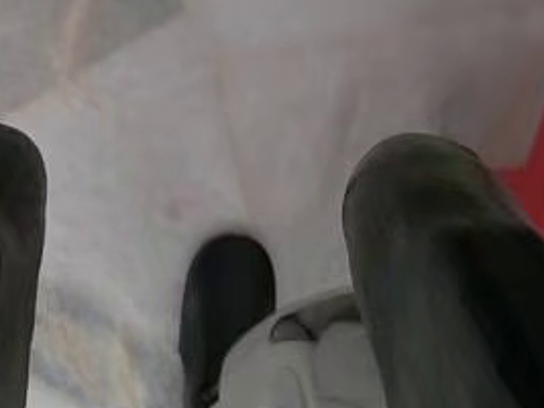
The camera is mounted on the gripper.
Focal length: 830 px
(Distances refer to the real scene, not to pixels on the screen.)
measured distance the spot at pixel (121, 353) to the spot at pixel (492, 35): 386 millimeters
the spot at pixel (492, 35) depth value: 689 millimeters
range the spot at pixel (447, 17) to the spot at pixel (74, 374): 407 millimeters
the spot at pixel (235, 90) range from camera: 656 millimeters
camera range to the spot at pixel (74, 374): 644 millimeters
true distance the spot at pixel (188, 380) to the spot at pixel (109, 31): 274 millimeters
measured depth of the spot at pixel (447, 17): 681 millimeters
